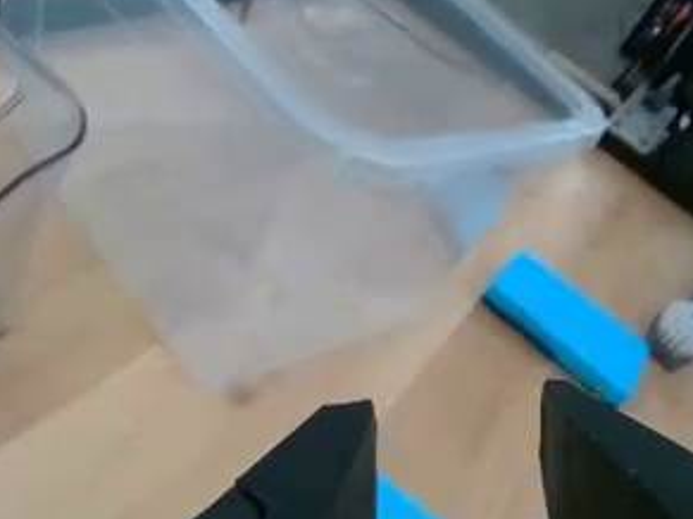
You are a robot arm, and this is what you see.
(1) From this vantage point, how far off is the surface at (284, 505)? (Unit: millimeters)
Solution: About 71 millimeters from the camera.
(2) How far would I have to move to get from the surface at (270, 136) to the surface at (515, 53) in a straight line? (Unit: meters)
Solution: Straight line: 0.169 meters.
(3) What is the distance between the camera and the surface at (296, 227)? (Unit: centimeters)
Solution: 26.1 centimeters.
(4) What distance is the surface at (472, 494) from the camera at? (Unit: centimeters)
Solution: Depth: 35.0 centimeters.
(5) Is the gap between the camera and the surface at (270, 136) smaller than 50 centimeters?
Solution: yes
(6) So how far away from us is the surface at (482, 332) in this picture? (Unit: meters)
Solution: Its depth is about 0.441 meters.
